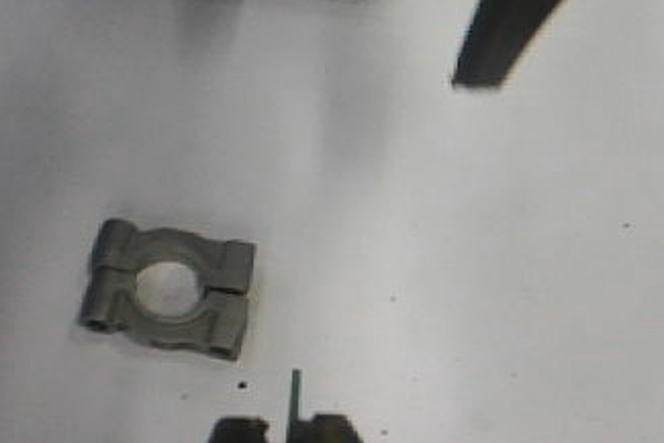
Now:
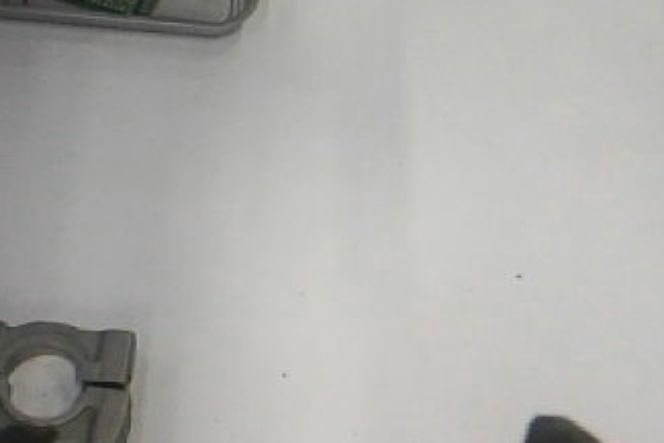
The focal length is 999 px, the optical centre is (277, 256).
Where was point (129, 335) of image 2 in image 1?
[250, 248]
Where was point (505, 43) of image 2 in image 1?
[630, 4]
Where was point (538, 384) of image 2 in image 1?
[639, 328]
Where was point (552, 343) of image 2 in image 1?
[658, 293]
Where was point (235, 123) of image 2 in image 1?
[359, 61]
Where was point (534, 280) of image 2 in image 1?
[643, 232]
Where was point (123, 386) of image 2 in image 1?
[242, 294]
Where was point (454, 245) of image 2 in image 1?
[566, 193]
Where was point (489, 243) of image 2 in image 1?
[601, 194]
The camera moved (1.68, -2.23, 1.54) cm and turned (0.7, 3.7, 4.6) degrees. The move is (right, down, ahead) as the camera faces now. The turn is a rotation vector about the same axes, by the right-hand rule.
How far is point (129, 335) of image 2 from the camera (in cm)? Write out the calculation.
In image 1: (250, 248)
Lens distortion: small
Without the rotation = (250, 248) rotated by (-0.7, -3.7, -4.6) degrees = (185, 265)
Parallax in y = 265 − 335 = -70 px
Pixels from centre = 265 − 256 = 9 px
Depth = (focal length × move down − pixels from centre × move ahead) / parallax = (999 × (-2.23) − 9 × 1.54) / (-70) = (-2227.77 − 13.86) / (-70) = -2241.63 / (-70) = 32.0 cm
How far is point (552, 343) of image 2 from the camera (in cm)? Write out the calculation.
In image 1: (658, 293)
Lens distortion: small
Without the rotation = (658, 293) rotated by (-0.7, -3.7, -4.6) degrees = (588, 277)
Parallax in y = 277 − 343 = -66 px
Pixels from centre = 277 − 256 = 21 px
Depth = (focal length × move down − pixels from centre × move ahead) / parallax = (999 × (-2.23) − 21 × 1.54) / (-66) = (-2227.77 − 32.34) / (-66) = -2260.11 / (-66) = 34.2 cm
